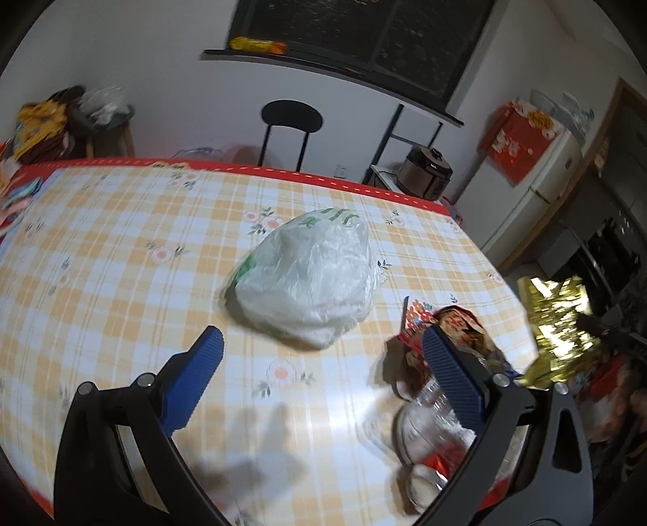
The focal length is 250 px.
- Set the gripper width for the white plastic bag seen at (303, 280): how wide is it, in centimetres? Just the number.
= 17
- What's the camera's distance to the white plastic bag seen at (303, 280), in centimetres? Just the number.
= 24
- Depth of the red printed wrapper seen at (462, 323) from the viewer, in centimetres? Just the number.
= 28
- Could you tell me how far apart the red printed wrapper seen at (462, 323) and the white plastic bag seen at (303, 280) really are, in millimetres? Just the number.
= 210
